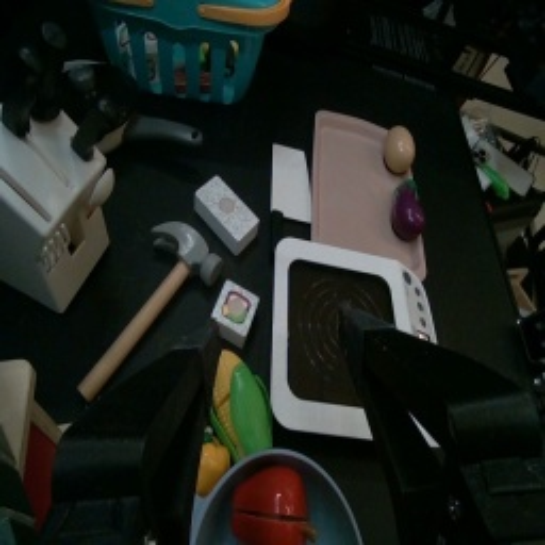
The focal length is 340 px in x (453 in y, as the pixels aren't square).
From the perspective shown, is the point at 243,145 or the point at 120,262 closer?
the point at 120,262

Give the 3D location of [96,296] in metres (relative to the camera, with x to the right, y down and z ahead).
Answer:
(-0.174, 0.016, 0.326)

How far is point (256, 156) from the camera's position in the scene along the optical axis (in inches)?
17.70

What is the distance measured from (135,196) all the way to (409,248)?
345 millimetres

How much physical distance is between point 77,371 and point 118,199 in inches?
6.05

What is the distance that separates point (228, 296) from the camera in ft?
1.079

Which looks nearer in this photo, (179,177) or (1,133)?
(1,133)

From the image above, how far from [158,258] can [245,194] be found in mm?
124

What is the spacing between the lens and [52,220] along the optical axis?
0.813 ft

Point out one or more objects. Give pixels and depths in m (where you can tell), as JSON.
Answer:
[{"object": "purple ball", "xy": [407, 213], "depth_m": 0.424}, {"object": "fruit bowl", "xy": [267, 503]}, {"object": "hammer", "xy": [158, 299], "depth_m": 0.316}]

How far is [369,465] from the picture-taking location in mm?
309

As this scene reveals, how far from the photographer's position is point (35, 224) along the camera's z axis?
240 mm

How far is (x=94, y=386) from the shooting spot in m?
0.277

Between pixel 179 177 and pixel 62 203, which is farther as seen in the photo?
pixel 179 177

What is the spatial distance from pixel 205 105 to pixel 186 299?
9.32 inches

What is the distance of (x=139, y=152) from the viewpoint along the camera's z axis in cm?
41.1

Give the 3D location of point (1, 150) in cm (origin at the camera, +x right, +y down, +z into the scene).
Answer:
(-19.2, -6.6, 23.2)

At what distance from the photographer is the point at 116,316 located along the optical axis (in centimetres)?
32.2
